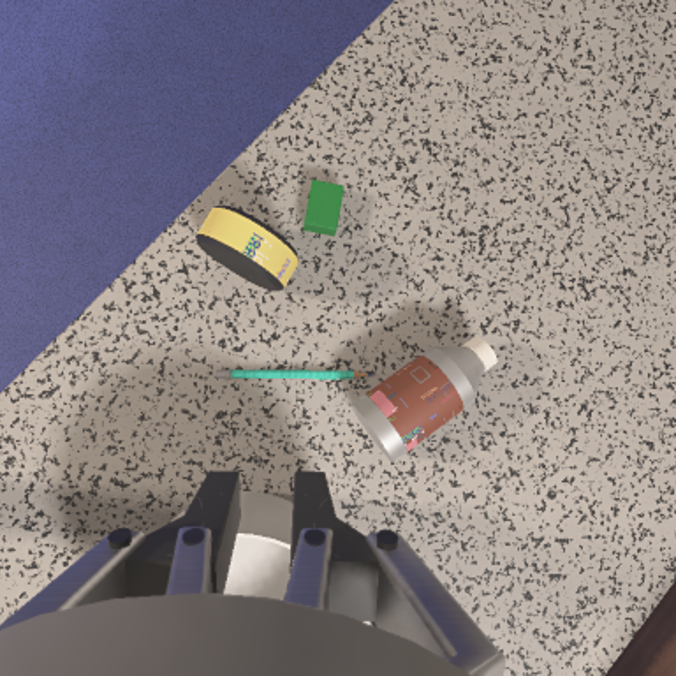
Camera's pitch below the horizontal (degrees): 82
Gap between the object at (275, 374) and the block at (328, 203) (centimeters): 13
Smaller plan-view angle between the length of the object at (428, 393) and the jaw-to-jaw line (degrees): 36
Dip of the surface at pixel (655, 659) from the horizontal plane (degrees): 90
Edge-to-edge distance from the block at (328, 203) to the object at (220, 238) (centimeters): 3
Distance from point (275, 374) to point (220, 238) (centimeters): 13
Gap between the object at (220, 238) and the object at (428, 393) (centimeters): 12
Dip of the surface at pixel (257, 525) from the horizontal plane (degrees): 89
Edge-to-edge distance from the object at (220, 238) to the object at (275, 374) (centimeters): 7
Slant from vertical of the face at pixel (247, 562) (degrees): 90
